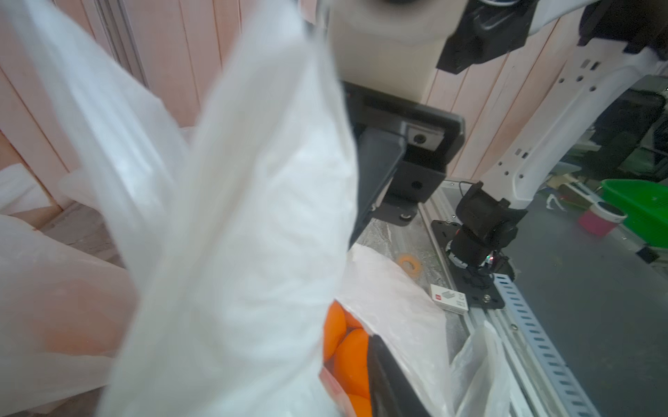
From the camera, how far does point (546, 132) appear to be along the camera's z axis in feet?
1.031

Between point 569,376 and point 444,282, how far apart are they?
0.187 meters

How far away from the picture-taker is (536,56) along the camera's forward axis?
542 mm

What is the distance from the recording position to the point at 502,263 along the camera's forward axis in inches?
18.52

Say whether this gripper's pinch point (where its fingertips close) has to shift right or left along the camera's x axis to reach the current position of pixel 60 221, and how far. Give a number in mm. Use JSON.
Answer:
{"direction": "left", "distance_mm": 475}

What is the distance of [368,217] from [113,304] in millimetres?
256

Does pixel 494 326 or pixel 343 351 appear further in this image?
pixel 494 326

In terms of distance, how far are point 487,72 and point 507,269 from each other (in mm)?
431

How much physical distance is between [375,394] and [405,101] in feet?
0.386

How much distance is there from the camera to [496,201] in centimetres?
36.8

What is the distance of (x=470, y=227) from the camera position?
1.338 feet

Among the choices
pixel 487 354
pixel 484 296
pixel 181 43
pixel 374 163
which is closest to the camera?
pixel 374 163

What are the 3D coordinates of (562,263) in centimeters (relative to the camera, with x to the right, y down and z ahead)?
(49.8, 10.0, 49.5)

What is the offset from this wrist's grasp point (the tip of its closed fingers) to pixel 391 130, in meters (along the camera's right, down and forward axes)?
(0.028, -0.085, 0.010)

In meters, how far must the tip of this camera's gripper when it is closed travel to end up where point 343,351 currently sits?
0.187

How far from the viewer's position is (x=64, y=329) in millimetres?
197

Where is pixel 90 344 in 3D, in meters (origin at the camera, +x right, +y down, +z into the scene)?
(-0.213, 0.110, 0.209)

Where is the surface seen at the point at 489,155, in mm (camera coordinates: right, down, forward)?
(474, -158, 684)

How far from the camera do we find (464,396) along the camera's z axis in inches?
11.57

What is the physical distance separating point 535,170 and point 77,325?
553mm

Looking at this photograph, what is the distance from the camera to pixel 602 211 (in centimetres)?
57.5

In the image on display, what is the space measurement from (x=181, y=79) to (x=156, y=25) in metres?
0.098

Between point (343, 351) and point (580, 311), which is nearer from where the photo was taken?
point (343, 351)

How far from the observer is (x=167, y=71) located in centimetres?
55.2

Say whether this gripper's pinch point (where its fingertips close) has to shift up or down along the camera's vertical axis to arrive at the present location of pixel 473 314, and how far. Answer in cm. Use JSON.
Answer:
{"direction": "down", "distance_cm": 10.5}

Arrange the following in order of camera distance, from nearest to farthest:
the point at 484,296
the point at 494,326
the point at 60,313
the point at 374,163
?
1. the point at 374,163
2. the point at 60,313
3. the point at 494,326
4. the point at 484,296

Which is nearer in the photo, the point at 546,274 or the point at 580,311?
the point at 580,311
